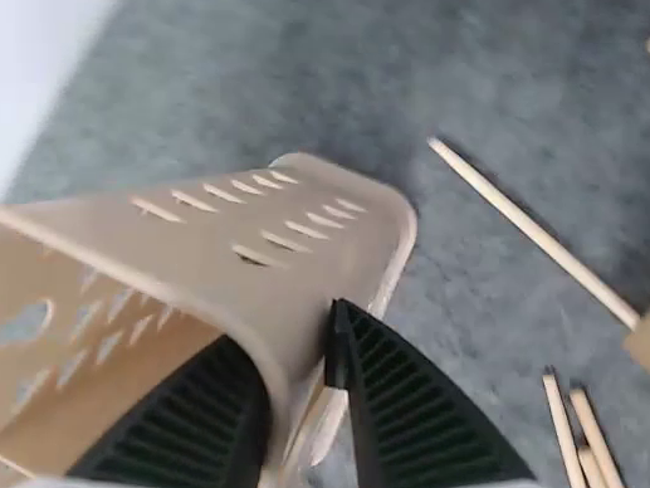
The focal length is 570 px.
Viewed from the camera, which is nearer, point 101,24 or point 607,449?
point 607,449

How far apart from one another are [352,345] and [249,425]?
2.7 cm

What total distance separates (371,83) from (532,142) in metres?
0.073

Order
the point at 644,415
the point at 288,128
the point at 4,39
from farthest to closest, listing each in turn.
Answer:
the point at 4,39
the point at 288,128
the point at 644,415

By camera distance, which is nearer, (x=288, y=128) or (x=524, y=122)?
(x=524, y=122)

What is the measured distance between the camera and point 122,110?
308mm

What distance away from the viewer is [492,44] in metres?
0.218

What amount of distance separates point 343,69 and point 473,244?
9.5 cm

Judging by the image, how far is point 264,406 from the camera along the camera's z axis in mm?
106

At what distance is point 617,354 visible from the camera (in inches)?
8.38

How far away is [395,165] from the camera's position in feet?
0.797

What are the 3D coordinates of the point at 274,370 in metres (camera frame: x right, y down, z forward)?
(-0.009, 0.024, 0.108)

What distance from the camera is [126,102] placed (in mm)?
306

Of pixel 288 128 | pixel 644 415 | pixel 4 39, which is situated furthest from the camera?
pixel 4 39

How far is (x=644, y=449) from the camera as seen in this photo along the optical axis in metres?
0.215

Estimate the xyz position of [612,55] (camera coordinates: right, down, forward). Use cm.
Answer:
(10.4, -6.8, 20.0)

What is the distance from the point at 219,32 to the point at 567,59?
0.161 meters

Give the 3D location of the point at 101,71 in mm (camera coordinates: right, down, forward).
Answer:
(-121, -94, 312)

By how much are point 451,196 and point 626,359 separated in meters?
0.091

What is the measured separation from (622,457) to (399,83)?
174mm

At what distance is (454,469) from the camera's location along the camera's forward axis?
0.276ft

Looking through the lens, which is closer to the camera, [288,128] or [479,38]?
[479,38]

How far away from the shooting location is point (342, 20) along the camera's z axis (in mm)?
245
